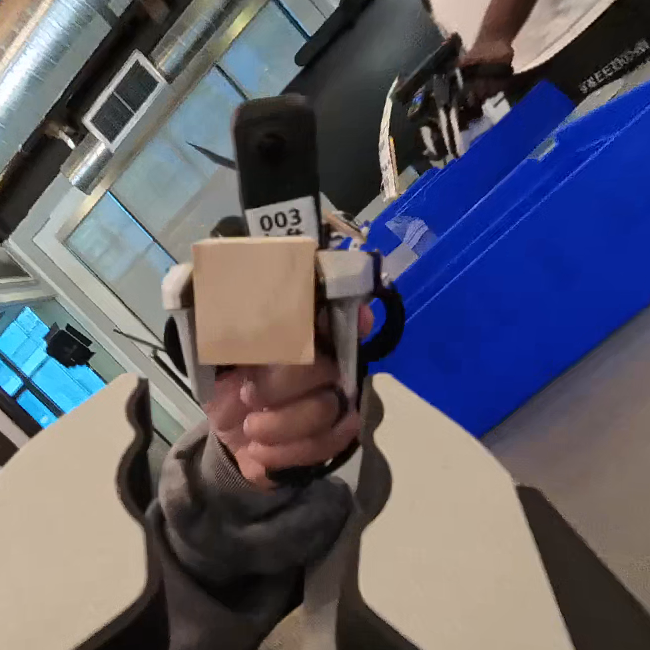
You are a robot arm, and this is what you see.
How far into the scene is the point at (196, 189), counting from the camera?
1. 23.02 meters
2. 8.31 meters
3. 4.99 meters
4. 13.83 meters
3.
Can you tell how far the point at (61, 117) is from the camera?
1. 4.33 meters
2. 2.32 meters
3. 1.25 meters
1.
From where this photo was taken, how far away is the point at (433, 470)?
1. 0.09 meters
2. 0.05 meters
1.
